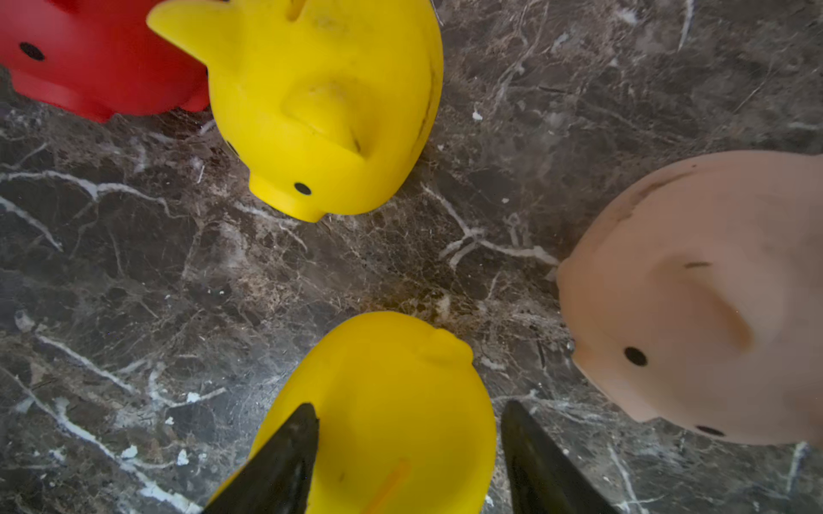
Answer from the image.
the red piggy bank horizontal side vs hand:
Left
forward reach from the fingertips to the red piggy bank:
9.6 cm
